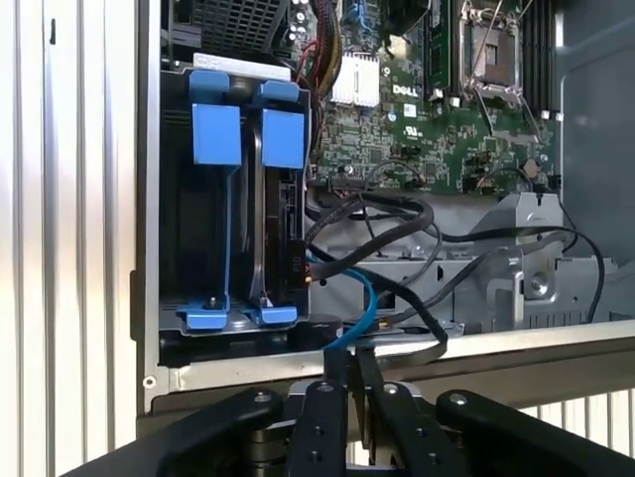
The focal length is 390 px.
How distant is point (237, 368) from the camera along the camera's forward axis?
0.164 meters

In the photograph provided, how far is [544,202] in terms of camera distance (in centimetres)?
31.5

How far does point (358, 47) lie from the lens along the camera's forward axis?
1.135 feet

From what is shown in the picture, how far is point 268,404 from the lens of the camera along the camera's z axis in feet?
0.328

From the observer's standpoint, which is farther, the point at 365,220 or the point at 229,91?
the point at 365,220

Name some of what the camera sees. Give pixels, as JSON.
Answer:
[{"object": "thin blue wire", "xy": [371, 305]}]

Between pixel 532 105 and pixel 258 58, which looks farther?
pixel 532 105

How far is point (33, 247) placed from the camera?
0.289m

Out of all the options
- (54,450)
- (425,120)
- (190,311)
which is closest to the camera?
(190,311)

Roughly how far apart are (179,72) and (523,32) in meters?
0.393

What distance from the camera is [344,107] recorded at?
0.341 metres

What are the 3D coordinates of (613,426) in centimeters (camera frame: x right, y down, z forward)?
(36.7, 22.6, 48.1)

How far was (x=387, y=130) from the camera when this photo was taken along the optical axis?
0.356 m

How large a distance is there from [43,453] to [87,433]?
3.0 cm

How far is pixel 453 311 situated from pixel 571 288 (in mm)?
120

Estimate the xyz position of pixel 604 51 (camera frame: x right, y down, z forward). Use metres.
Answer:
(0.286, -0.191, 0.386)

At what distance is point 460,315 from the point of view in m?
0.276
